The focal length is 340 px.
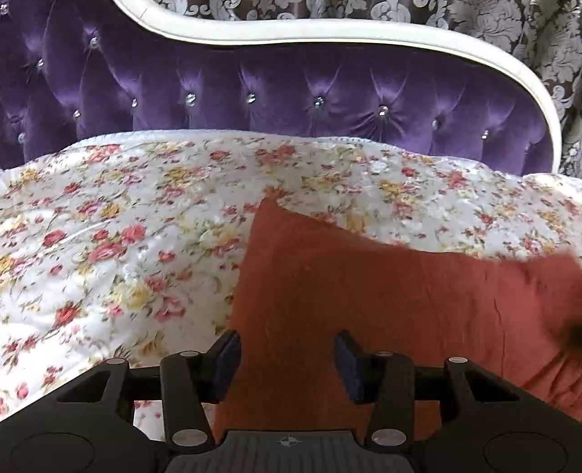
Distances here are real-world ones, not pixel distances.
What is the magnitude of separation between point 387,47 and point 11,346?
1.813ft

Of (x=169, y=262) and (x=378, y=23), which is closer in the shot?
(x=169, y=262)

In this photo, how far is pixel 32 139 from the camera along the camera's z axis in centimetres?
41.1

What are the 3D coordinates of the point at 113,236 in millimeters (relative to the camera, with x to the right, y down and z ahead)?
(-159, -1, 267)

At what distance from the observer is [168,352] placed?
0.19 meters

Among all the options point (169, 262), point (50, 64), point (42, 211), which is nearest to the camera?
point (169, 262)

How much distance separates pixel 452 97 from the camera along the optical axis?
1.422 feet

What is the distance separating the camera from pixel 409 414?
0.06 meters

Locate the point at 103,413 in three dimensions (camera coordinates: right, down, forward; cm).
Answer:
(-4.3, 3.9, 5.8)

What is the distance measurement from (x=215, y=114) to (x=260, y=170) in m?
0.17

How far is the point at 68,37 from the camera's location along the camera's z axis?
14.18 inches

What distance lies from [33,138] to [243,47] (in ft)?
1.23

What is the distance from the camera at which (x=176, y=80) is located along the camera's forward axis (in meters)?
0.44

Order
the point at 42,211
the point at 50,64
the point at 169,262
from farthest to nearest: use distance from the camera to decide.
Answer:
the point at 50,64
the point at 42,211
the point at 169,262

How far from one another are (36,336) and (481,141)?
0.62 metres

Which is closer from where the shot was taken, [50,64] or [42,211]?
[42,211]

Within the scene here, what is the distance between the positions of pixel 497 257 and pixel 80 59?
62.4 centimetres

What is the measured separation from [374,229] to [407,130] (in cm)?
24.0

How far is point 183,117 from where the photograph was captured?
46.8cm

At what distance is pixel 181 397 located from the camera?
0.07 meters

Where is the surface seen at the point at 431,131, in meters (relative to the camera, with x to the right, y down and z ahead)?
(0.215, -0.164, 0.458)

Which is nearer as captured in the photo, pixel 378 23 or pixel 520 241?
pixel 520 241

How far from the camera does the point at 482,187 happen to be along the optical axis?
0.41 m
